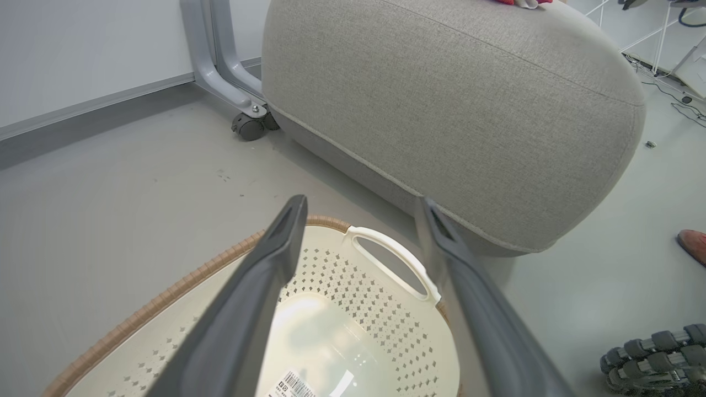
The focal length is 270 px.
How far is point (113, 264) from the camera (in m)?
0.355
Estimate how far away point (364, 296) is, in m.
0.331
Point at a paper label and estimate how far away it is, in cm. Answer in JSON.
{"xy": [290, 382], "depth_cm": 31.0}
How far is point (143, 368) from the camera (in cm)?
21.3
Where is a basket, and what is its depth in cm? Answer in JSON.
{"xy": [361, 339], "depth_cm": 35.6}
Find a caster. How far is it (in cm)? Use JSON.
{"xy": [249, 127], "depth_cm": 56.8}
